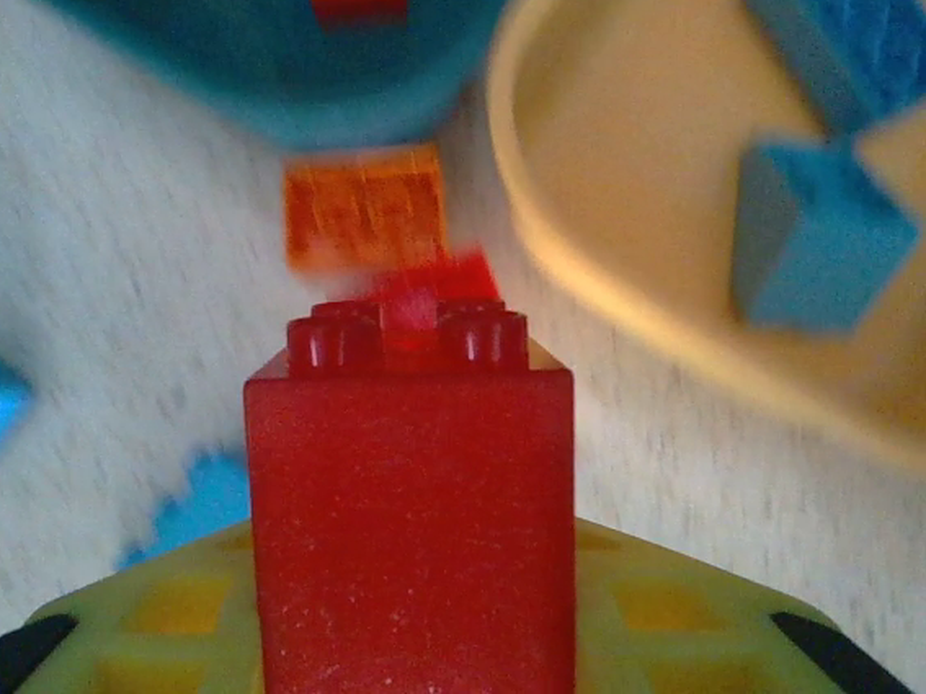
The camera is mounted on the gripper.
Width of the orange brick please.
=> 0.046 meters
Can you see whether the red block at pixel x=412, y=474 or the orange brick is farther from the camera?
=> the orange brick
